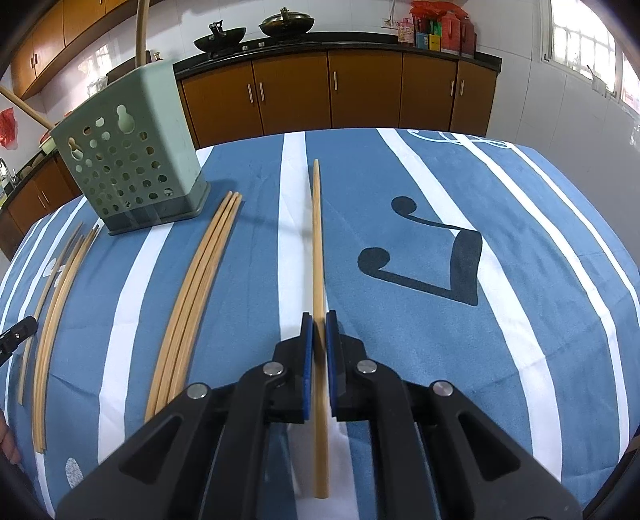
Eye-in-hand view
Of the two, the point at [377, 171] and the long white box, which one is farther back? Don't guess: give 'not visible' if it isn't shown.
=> not visible
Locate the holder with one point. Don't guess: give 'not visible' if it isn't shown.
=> [128, 160]
